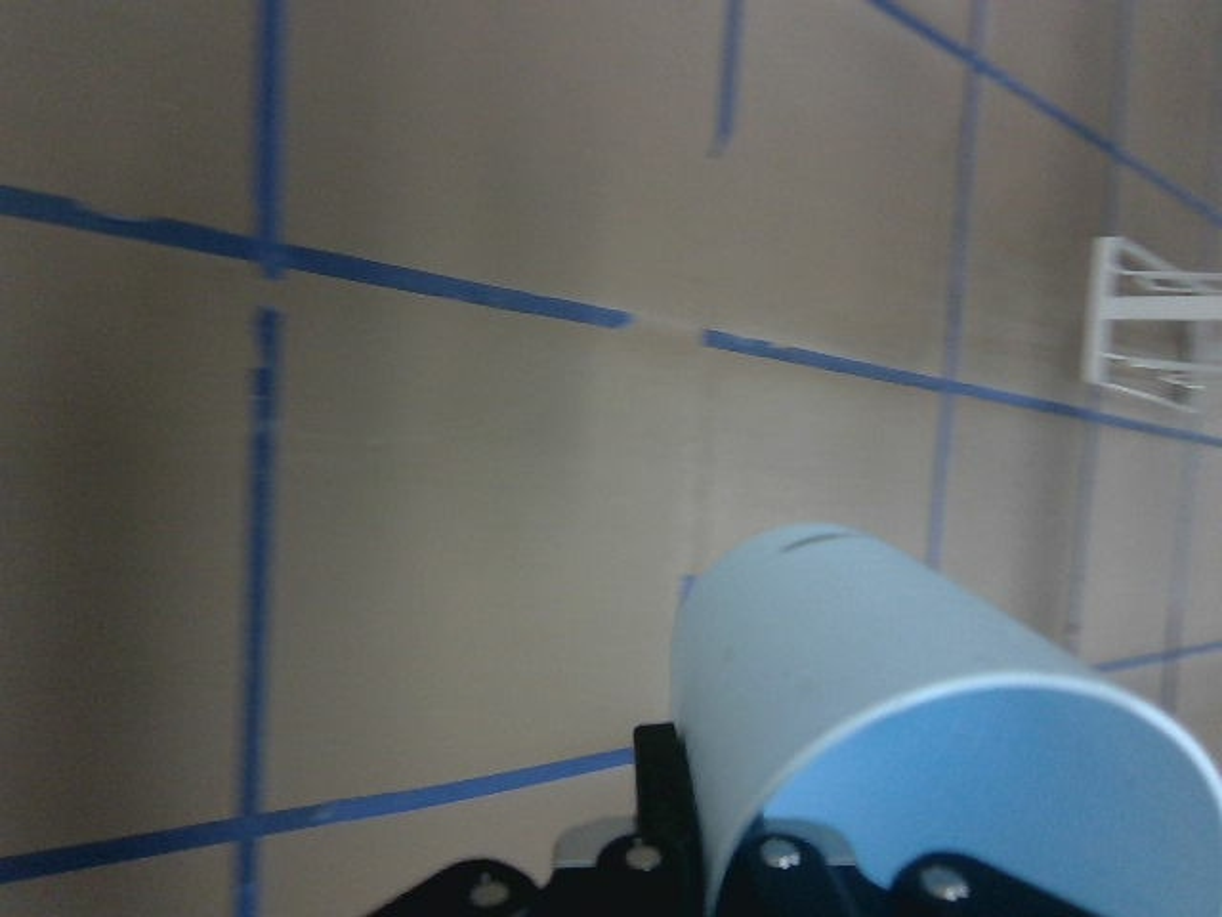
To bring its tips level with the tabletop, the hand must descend 28.4 cm.
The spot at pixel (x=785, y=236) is 4.8 cm above the tabletop.
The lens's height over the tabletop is 37.7 cm.
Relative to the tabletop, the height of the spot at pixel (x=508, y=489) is 0.0 cm.
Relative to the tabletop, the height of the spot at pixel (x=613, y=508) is 1.8 cm.
